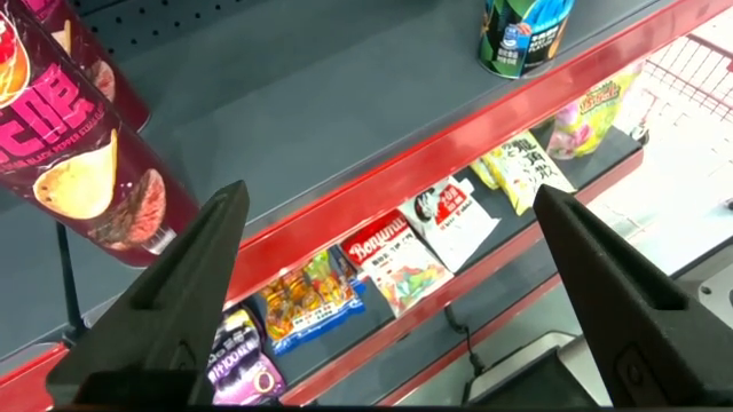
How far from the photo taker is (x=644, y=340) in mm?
77

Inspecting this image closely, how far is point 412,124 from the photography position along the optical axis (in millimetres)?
302

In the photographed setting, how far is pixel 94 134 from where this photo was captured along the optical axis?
180 mm

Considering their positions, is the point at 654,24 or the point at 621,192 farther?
the point at 621,192

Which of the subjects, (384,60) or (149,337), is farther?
(384,60)

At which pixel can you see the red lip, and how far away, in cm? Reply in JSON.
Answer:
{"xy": [459, 144], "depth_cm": 31.0}

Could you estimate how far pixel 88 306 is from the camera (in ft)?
0.792

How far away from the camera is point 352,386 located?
934 mm

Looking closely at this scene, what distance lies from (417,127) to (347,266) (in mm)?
396

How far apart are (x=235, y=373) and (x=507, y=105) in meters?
0.537

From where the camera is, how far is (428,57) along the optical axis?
1.143 feet

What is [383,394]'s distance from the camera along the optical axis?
3.068 feet

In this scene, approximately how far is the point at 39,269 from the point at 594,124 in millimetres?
872

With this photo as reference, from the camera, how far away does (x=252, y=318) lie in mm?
618

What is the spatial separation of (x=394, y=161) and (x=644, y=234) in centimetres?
125.8

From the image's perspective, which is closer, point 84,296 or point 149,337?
point 149,337

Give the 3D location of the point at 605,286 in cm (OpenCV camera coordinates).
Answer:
(5.7, 1.8, 9.0)

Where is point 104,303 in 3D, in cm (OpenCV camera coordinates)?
(-17.2, 5.9, 24.2)
